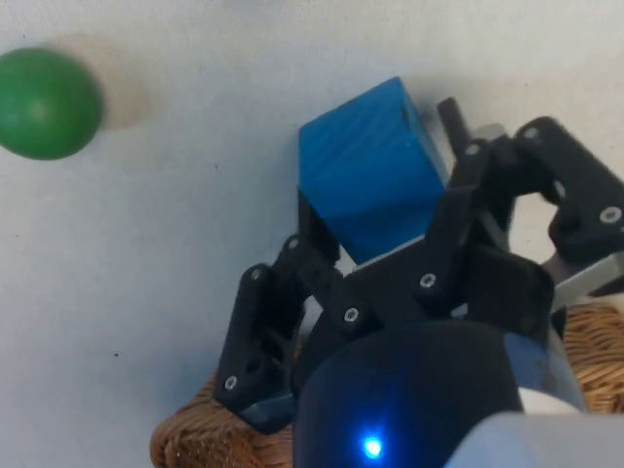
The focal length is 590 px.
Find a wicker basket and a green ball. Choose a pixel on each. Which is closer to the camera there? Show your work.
Wicker basket: pixel (202, 436), depth ≈ 29.9 cm
Green ball: pixel (51, 97), depth ≈ 21.7 cm
Comparison: 21.7 < 29.9
Answer: green ball
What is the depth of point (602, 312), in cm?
32.9
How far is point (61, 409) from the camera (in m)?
0.401
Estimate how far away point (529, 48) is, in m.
0.242
